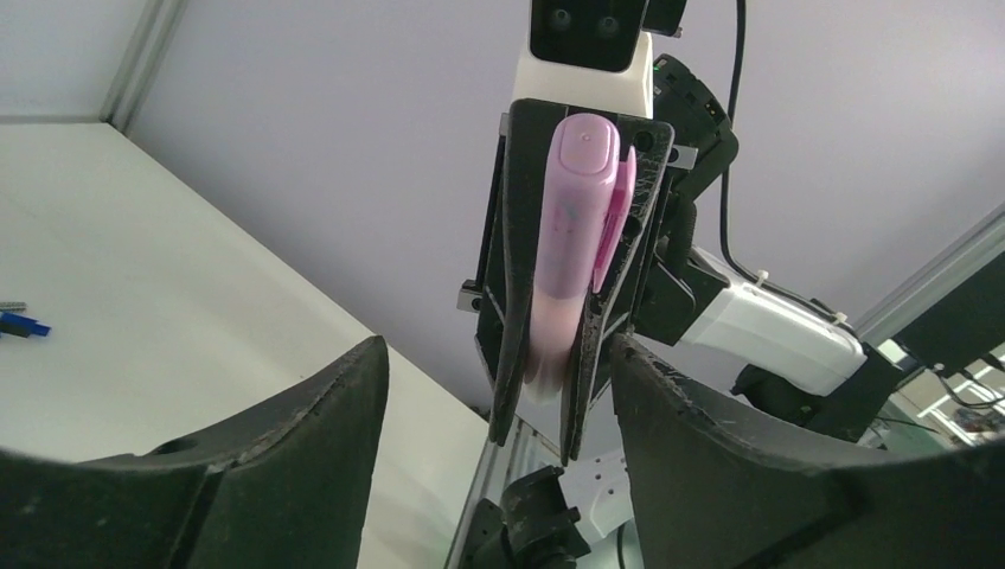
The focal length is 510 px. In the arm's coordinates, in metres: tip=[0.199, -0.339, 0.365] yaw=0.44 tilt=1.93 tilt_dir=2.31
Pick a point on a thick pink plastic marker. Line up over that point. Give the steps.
Thick pink plastic marker: at (588, 183)
Going straight down, the gripper lands at: (499, 346)
Error right in the picture ≈ -0.019 m (measured parallel to the ground, though from here the point appears right of the landing spot)
Error up in the picture ≈ -0.031 m (measured parallel to the ground, though from here the point appears above the landing spot)
Picture right, in the arm's axes = (cos(yaw), sin(yaw)) = (cos(0.44), sin(0.44)) = (0.905, 0.426)
Picture up, in the arm's axes = (-sin(yaw), cos(yaw)) = (-0.426, 0.905)
Move = error right · picture right + error up · picture up = -0.019 · (0.905, 0.426) + (-0.031) · (-0.426, 0.905) = (-0.004, -0.036) m
Target = tip + move = (0.199, -0.339) + (-0.004, -0.036) = (0.195, -0.375) m
Distance to move = √((-0.004)² + (-0.036)²) = 0.036 m
Lined up to begin with (within 0.02 m)? 0.036 ≥ 0.02, so no
